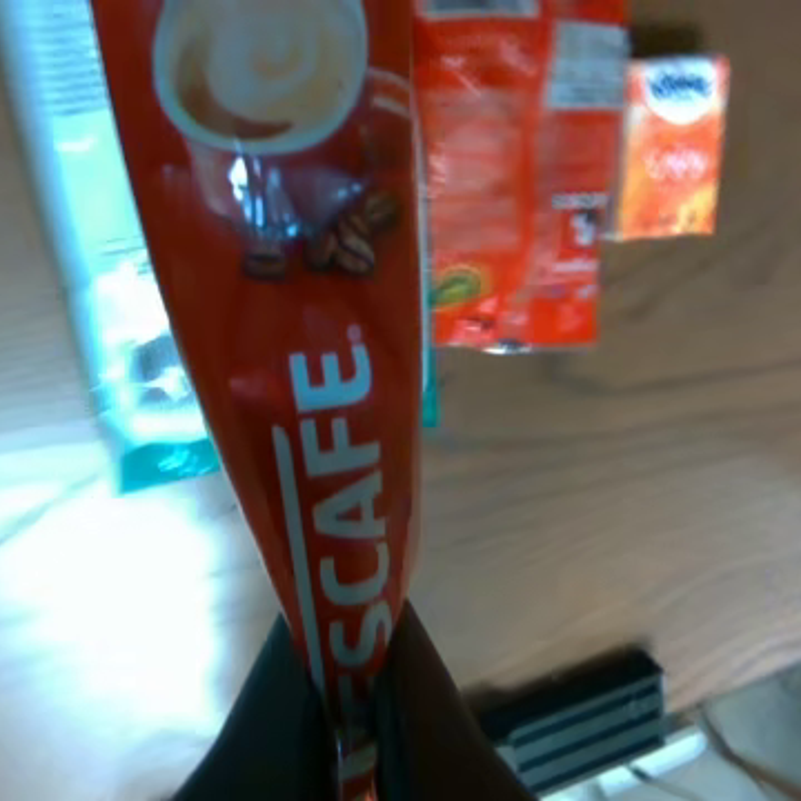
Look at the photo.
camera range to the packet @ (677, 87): 11.5 in
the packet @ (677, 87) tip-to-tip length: 2.8 in
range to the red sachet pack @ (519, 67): 10.5 in
